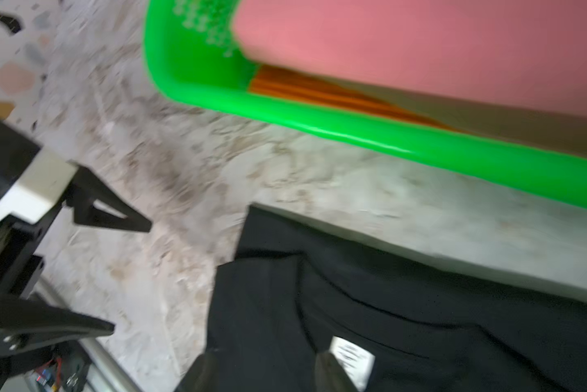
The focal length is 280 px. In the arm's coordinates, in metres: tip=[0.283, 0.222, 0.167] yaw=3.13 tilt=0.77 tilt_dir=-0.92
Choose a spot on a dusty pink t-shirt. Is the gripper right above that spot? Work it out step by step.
Dusty pink t-shirt: pixel (543, 38)
Going straight down, the gripper lands at: (361, 299)
Offset right in the picture ≈ 0.101 m
Offset up in the picture ≈ 0.129 m
Picture right, in the arm's axes = (cos(yaw), sin(yaw)) = (cos(3.13), sin(3.13)) = (-1.000, 0.012)
Picture up, in the arm's axes = (-sin(yaw), cos(yaw)) = (-0.012, -1.000)
Move = offset right × picture right + offset up × picture up = 0.101 × (-1.000, 0.012) + 0.129 × (-0.012, -1.000) = (-0.103, -0.128) m
Goal = tip + move = (0.283, 0.222) + (-0.103, -0.128) = (0.180, 0.094) m
Distance to move = √((-0.103)² + (-0.128)²) = 0.164 m
Lined up (within 0.02 m)? 0.164 ≥ 0.02, so no
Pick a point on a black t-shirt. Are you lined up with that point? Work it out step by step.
Black t-shirt: pixel (497, 366)
Going straight down, the gripper lands at: (361, 299)
Offset right in the picture ≈ 0.081 m
Offset up in the picture ≈ -0.029 m
Picture right, in the arm's axes = (cos(yaw), sin(yaw)) = (cos(3.13), sin(3.13)) = (-1.000, 0.012)
Picture up, in the arm's axes = (-sin(yaw), cos(yaw)) = (-0.012, -1.000)
Move = offset right × picture right + offset up × picture up = 0.081 × (-1.000, 0.012) + (-0.029) × (-0.012, -1.000) = (-0.081, 0.030) m
Goal = tip + move = (0.283, 0.222) + (-0.081, 0.030) = (0.202, 0.252) m
Distance to move = √((-0.081)² + 0.030²) = 0.086 m
Lined up (within 0.02 m)? 0.086 ≥ 0.02, so no
